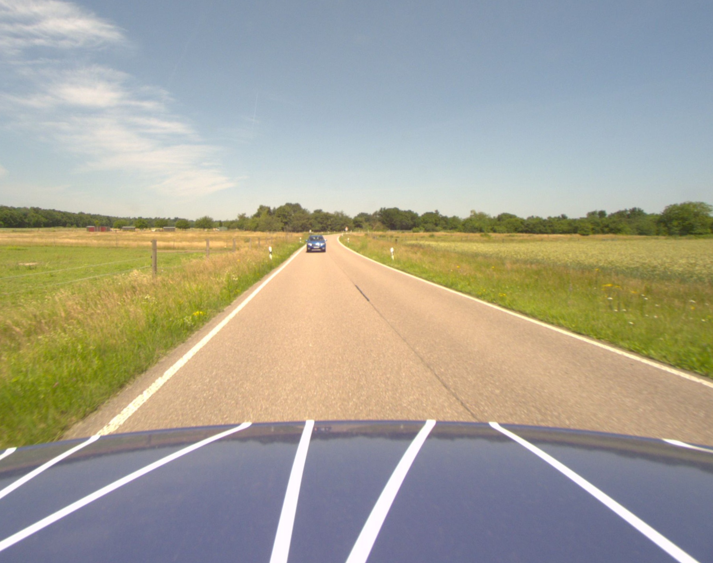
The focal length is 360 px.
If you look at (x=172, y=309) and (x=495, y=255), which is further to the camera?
(x=495, y=255)

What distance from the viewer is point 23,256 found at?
19.6 metres

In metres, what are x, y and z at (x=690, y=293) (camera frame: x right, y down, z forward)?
(8.73, 0.23, 10.86)

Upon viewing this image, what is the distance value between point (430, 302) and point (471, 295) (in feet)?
4.48

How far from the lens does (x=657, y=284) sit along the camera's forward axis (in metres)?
11.7

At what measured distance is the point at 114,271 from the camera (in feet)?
46.8

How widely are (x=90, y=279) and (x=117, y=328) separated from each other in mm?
7716

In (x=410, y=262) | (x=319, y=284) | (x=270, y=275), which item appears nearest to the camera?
(x=319, y=284)

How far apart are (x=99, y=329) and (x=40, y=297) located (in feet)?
14.9

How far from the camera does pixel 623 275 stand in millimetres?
13961

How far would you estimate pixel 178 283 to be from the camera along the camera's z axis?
9.80 meters

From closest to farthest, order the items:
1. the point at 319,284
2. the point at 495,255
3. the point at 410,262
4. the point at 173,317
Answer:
the point at 173,317 → the point at 319,284 → the point at 410,262 → the point at 495,255

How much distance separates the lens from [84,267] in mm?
15463

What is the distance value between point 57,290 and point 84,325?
6.15 metres

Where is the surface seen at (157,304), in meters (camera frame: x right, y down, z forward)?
(-4.37, 0.51, 7.41)

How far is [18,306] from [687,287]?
17.7 m

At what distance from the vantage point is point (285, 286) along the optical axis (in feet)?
38.2

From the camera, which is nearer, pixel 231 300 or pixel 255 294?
pixel 231 300

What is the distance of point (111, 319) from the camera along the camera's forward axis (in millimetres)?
5977

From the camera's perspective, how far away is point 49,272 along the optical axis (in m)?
12.9

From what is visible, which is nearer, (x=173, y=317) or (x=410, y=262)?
(x=173, y=317)

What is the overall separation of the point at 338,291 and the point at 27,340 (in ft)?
24.2

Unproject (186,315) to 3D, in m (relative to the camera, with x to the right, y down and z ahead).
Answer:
(-3.46, 0.68, 6.93)
